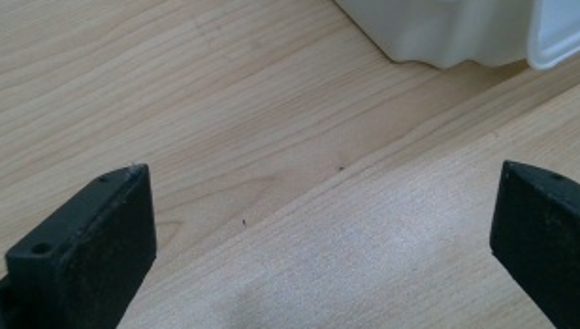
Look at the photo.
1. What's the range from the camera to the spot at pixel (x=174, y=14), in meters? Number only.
0.221
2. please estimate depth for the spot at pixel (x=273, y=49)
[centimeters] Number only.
20.2
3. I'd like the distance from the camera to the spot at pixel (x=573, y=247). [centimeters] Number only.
7.4
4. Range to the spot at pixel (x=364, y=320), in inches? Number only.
5.4
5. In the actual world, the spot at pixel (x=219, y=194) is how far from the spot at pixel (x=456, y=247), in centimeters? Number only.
9.2
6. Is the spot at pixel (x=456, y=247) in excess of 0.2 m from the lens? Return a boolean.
false
